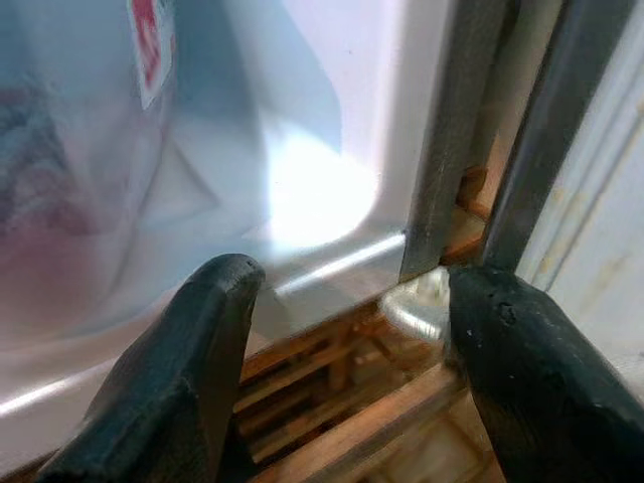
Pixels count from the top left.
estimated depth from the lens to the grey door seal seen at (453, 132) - 116 millimeters
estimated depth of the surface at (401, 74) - 106 millimeters
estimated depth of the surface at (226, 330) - 76 millimeters
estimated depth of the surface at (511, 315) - 71 millimeters
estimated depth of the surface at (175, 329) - 64 millimeters
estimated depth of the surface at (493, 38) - 103 millimeters
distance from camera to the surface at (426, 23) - 98 millimeters
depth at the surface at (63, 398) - 92 millimeters
